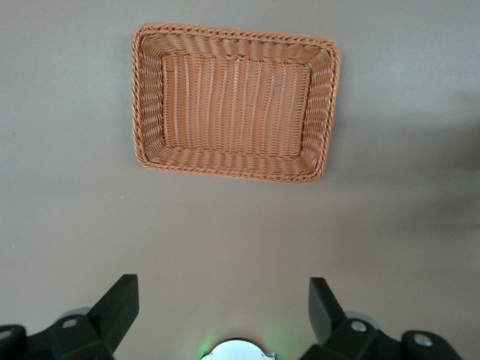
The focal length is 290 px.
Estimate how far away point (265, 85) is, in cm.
54.2
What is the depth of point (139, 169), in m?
0.59
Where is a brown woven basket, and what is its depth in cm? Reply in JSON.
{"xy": [234, 103], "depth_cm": 55.3}
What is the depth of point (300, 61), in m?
0.52
